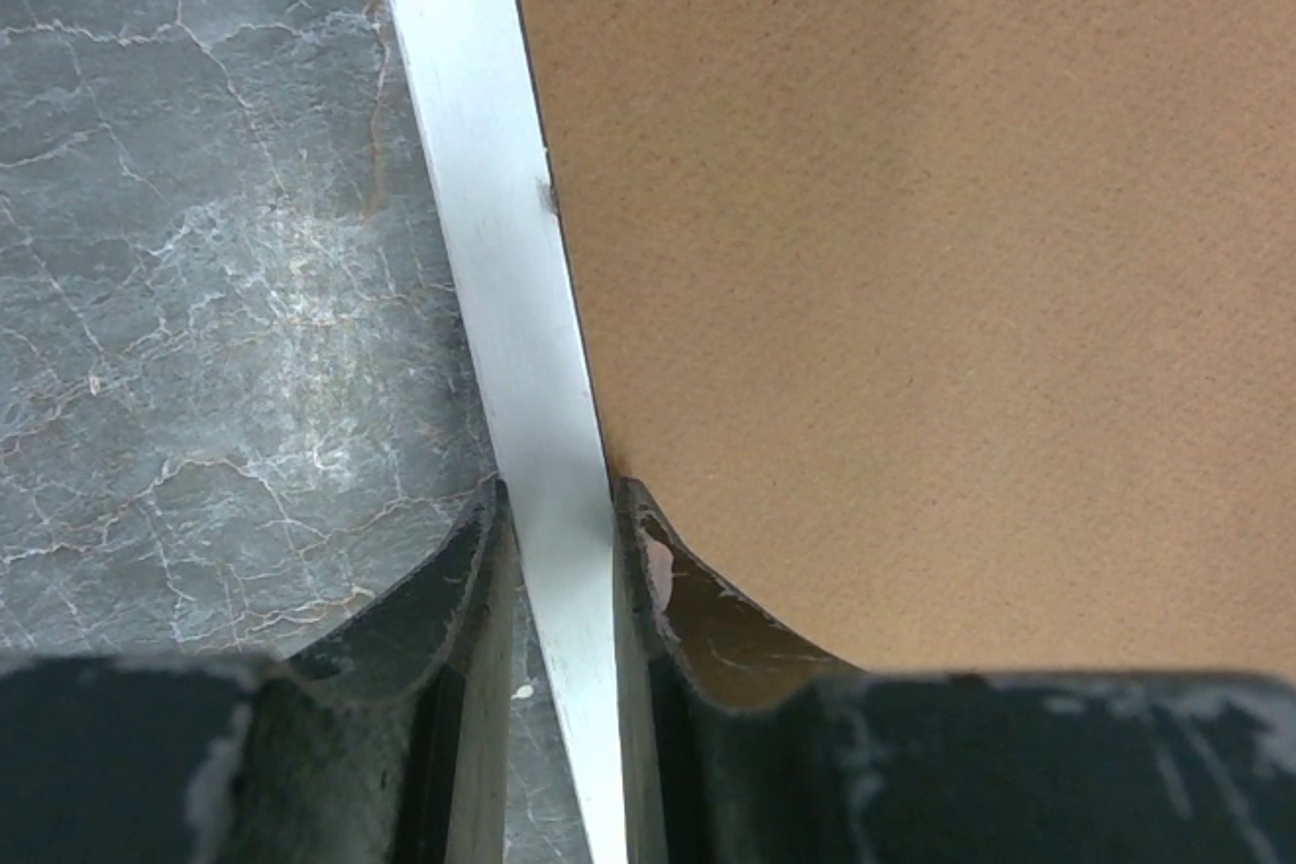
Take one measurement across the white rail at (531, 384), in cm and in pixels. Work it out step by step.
True size ≈ 2.0 cm
Opposite edges: (481, 396), (587, 372)
Size in the image = sqrt((587 - 481)^2 + (396 - 372)^2) = 109 px
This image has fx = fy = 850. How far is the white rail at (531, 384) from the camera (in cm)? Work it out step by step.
Depth = focal length * true size / size in the image = 850 * 2.0 / 109 = 15.6 cm
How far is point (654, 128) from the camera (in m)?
0.142
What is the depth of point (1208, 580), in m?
0.176
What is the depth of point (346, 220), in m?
0.152
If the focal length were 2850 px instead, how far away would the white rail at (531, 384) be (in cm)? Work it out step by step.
Depth = focal length * true size / size in the image = 2850 * 2.0 / 109 = 52.3 cm
